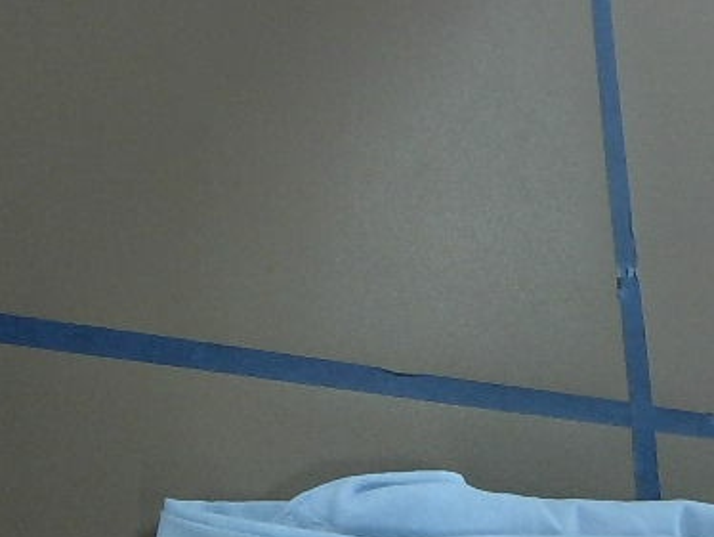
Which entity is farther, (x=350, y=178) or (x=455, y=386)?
(x=350, y=178)

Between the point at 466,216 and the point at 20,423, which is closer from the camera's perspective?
the point at 20,423

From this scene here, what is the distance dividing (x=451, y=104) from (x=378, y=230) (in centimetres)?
7.2

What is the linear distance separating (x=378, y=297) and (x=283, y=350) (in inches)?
1.67

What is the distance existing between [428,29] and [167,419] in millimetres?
205

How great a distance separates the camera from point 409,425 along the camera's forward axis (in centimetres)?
30.4

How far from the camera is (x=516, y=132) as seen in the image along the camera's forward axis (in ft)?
1.235

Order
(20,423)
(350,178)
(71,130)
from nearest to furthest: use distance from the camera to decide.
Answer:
(20,423) < (71,130) < (350,178)

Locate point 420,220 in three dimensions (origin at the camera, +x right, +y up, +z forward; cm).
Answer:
(2.5, 1.8, 34.4)

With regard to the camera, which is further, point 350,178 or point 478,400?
point 350,178

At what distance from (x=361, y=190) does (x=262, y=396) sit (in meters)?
0.093

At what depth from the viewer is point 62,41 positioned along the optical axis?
33.5 centimetres

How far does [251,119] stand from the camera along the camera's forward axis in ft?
1.123

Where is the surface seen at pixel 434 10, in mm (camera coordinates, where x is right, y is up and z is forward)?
(33, 111, 394)

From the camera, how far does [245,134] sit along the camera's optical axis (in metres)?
0.339

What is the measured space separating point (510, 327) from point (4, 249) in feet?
0.593

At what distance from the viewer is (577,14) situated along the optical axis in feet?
1.368

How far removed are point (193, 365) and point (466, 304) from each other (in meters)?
0.105

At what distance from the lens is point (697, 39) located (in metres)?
0.433

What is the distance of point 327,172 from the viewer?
0.341 metres

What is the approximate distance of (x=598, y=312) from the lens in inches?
13.70

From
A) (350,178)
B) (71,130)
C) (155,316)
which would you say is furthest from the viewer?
(350,178)

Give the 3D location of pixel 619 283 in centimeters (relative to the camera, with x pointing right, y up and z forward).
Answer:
(10.5, -0.6, 35.7)
